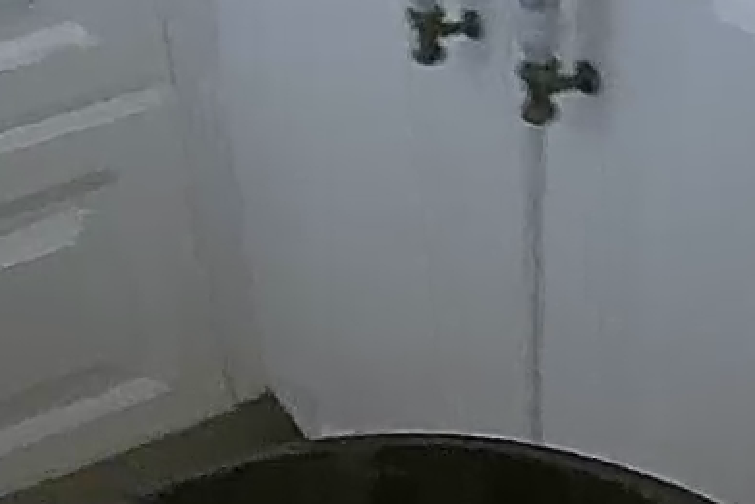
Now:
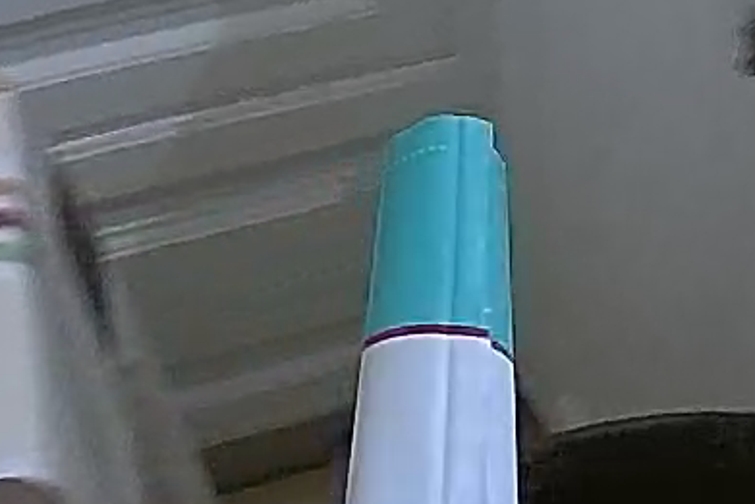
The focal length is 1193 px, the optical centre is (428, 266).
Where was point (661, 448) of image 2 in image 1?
[286, 481]
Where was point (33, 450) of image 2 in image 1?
out of view
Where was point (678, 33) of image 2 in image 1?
[370, 30]
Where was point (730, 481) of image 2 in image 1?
out of view
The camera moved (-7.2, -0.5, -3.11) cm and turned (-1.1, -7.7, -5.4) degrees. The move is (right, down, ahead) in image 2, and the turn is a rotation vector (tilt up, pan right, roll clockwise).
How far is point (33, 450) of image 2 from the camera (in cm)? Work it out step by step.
Match in image 1: out of view, so can't triangulate
Estimated depth: about 26.9 cm
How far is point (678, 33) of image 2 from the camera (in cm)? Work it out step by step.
Match in image 1: (370, 30)
Lens distortion: too large to triangulate
Estimated depth: about 62.3 cm
